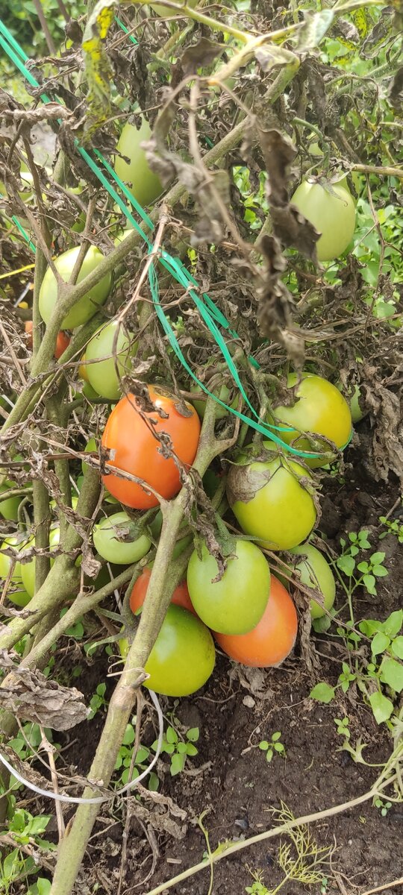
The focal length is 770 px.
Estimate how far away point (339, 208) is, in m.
0.467
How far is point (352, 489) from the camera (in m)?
0.642
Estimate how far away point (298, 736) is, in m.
0.526
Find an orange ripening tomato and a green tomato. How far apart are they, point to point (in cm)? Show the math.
Orange ripening tomato: at (148, 447), depth: about 45.9 cm
Green tomato: at (231, 590), depth: about 44.9 cm
Gap in the image plane: about 9.6 cm
Depth gap = 45.9 - 44.9 = 1.0 cm
Straight-line distance = sqrt(gap in the image plane^2 + depth gap^2) = sqrt(9.6^2 + 1.0^2) = 9.7 cm
